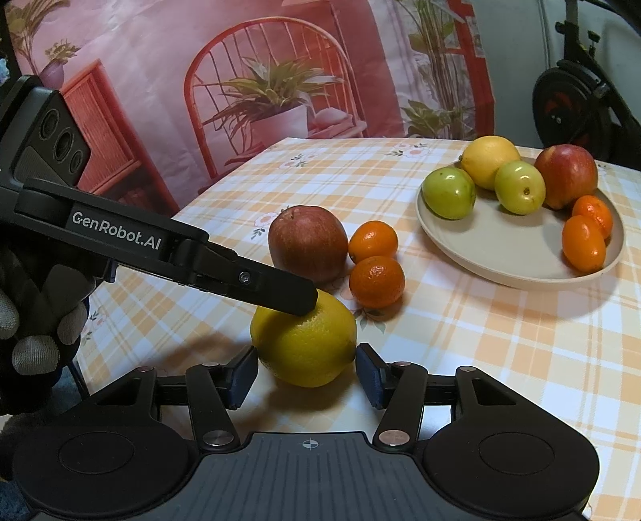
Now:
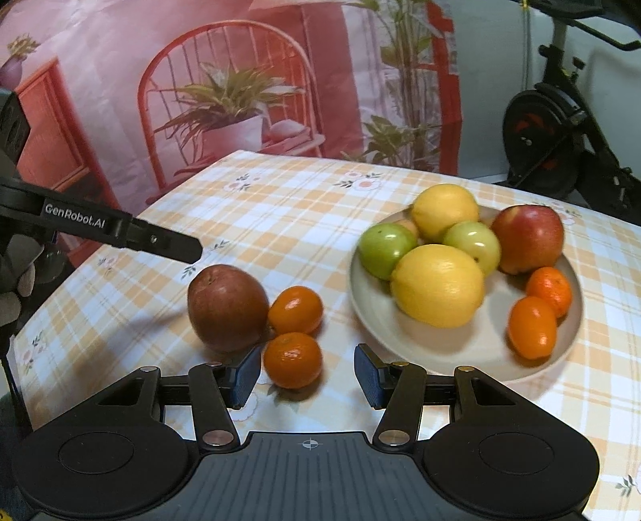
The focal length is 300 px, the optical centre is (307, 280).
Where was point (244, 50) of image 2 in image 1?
[282, 44]
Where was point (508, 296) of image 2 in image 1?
[557, 226]
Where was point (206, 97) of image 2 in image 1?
[251, 90]
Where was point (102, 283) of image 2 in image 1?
hidden
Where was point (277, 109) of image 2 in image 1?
[320, 98]
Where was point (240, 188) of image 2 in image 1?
[297, 165]
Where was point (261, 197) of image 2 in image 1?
[319, 170]
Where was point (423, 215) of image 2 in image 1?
[472, 163]
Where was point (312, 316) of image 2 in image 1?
[390, 245]
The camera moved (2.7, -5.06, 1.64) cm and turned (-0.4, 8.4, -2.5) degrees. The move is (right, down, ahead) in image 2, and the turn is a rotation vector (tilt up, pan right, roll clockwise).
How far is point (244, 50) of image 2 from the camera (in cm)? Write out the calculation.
Same point in image 1: (282, 44)
Lens distortion: too large to triangulate
Depth by eye ≈ 49.4 cm
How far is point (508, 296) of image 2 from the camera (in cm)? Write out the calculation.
Same point in image 1: (557, 226)
Lens distortion: too large to triangulate
Depth by eye ≈ 19.7 cm
